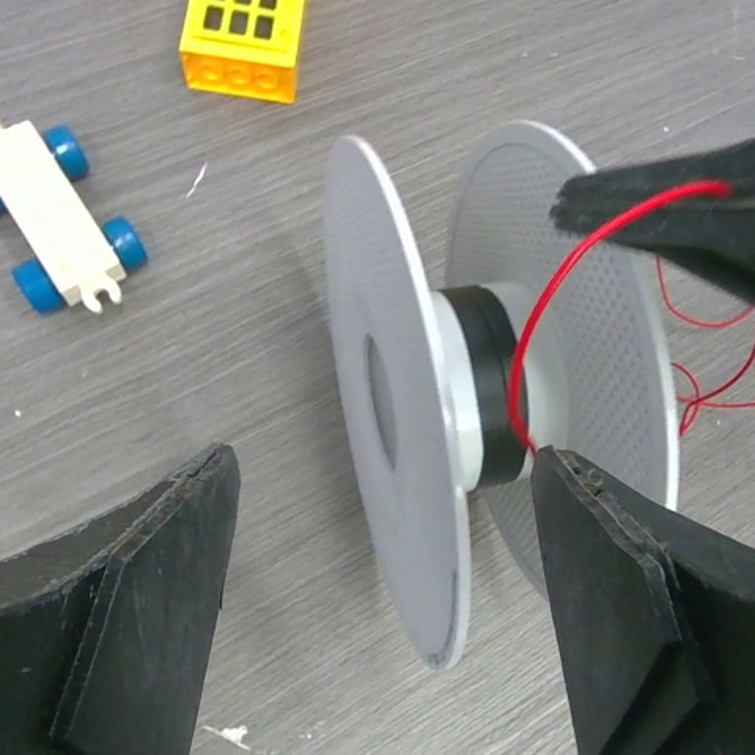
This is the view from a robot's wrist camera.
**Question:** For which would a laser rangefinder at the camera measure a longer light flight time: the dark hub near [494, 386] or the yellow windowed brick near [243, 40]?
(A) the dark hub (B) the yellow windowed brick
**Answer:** B

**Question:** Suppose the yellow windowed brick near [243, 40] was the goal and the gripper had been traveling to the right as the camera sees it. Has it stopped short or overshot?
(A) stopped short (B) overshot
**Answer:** B

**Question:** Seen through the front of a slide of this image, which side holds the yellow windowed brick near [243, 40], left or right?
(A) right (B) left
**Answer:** B

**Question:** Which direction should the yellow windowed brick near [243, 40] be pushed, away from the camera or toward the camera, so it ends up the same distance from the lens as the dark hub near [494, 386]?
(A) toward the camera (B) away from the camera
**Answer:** A

